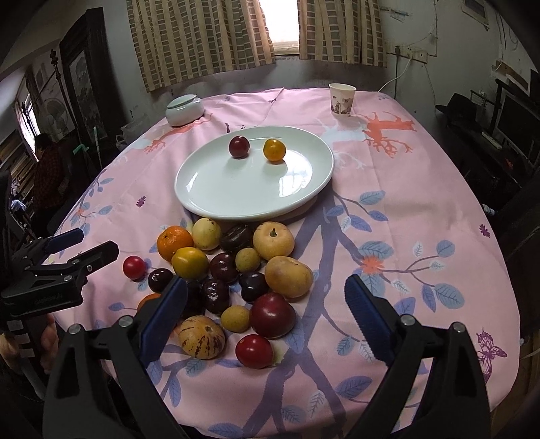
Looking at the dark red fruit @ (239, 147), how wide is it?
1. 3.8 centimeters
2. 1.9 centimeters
1
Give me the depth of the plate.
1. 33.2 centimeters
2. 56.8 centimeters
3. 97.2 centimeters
1
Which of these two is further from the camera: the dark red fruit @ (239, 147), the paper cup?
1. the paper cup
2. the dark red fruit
1
